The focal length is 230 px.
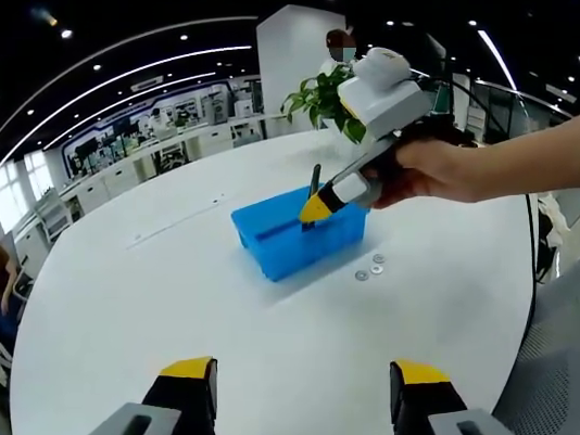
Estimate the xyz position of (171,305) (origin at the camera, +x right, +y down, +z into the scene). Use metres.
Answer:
(-0.160, 0.110, 0.257)

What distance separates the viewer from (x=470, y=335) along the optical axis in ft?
0.529

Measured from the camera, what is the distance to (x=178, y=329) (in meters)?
0.223

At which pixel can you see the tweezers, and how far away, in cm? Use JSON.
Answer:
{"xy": [313, 184], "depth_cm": 26.2}

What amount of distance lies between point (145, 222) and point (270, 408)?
511mm

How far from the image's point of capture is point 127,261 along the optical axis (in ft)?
1.168

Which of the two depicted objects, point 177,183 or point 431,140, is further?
point 177,183

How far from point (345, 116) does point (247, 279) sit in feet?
1.738

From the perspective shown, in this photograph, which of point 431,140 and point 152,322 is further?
point 152,322

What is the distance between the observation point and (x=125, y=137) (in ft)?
12.616

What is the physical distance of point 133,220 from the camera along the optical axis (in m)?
0.516

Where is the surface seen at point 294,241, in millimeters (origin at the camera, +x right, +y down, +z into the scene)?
(6, 27, 259)

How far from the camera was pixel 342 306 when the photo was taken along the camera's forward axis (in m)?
0.230

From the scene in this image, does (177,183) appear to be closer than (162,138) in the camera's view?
Yes

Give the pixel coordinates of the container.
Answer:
(288, 234)

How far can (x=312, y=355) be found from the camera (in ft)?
0.606

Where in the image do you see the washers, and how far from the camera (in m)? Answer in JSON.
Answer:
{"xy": [375, 269], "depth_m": 0.271}

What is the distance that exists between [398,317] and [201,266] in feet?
0.900

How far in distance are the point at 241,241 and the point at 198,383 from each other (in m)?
0.276

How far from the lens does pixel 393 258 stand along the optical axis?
28.5cm
